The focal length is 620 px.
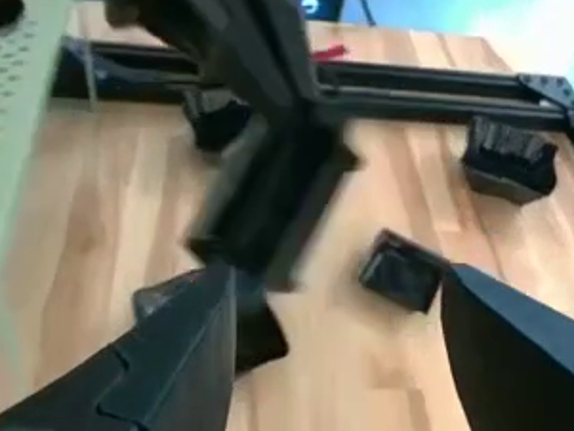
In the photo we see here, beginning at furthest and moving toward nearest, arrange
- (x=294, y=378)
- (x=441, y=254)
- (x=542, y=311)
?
(x=441, y=254) > (x=294, y=378) > (x=542, y=311)

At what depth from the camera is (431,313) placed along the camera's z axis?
1.568 feet

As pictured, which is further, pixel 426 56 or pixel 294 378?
pixel 426 56

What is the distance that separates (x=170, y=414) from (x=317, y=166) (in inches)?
5.25

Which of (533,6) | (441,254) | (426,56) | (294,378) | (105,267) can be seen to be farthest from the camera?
(533,6)

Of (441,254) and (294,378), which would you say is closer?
(294,378)

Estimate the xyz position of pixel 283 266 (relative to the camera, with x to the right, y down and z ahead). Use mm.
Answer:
(-1, 16, 194)

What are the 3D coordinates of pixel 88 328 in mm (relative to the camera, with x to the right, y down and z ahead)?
(-137, 78, 431)

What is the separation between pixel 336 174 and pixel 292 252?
28mm

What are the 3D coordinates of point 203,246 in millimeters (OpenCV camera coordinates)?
(-27, 10, 205)

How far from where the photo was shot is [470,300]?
0.305 ft

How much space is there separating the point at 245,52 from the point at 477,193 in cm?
44.1

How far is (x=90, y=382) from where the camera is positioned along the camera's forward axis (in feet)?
0.216

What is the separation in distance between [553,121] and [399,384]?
1.220 feet

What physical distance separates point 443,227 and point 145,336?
0.491 m

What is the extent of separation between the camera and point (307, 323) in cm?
45.8

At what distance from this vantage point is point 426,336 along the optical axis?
464 millimetres

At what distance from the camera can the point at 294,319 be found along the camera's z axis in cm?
46.0

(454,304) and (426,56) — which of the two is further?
(426,56)

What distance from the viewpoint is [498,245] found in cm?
53.7

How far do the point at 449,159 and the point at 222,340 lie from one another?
0.552 meters

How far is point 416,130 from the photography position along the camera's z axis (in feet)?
2.082

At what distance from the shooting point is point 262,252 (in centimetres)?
19.3
